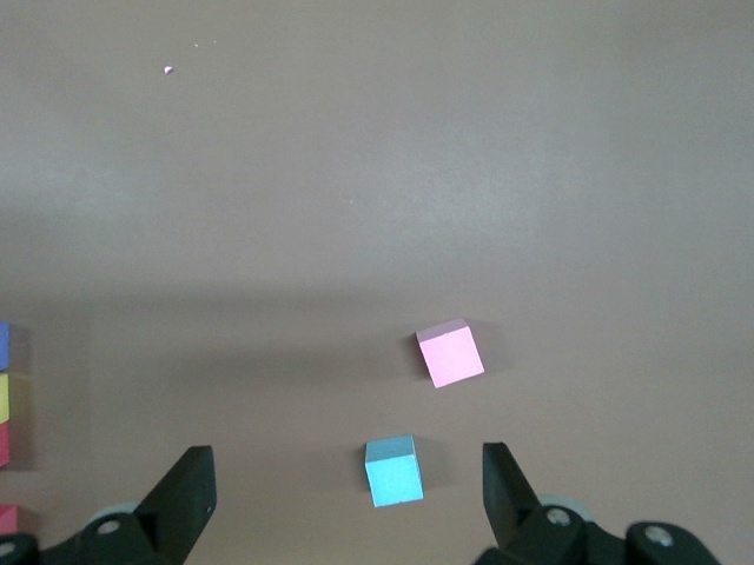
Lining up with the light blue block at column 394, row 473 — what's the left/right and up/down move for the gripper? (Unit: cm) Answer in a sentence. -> Before approaching the light blue block at column 394, row 473, the arm must first move 3.1 cm right and 21.2 cm down.
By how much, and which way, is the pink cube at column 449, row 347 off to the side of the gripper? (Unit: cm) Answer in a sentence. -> The left/right displacement of the pink cube at column 449, row 347 relative to the tool tip is 9.5 cm right.
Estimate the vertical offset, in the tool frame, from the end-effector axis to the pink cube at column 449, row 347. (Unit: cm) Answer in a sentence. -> The up/down offset of the pink cube at column 449, row 347 from the tool axis, in the gripper's own frame, is 5.6 cm down.
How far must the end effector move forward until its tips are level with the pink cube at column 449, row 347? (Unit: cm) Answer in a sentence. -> The approach depth from the fingertips to the pink cube at column 449, row 347 is about 36.0 cm.
